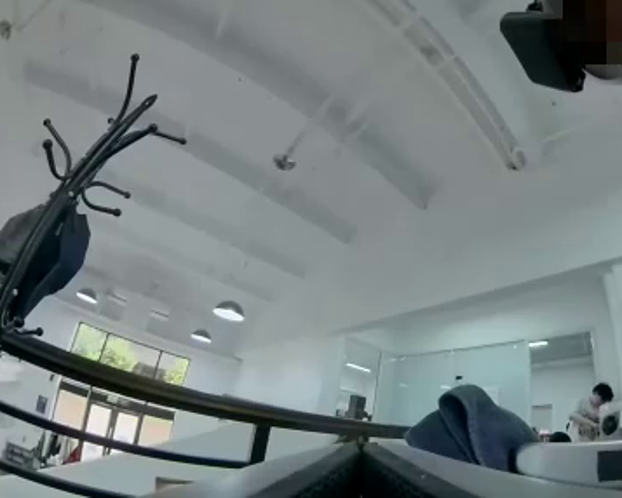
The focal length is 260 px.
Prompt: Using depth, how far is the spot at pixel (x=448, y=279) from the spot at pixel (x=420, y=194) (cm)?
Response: ~164.7 cm

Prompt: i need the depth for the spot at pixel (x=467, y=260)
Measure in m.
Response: ~3.042 m

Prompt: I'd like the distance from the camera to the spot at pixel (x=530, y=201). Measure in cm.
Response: ~267.9 cm

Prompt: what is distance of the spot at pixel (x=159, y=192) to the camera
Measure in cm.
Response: ~516.0 cm

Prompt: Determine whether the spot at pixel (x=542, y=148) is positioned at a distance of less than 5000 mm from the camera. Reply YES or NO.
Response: YES

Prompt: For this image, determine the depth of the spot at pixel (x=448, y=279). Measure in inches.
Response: ~124.2 in

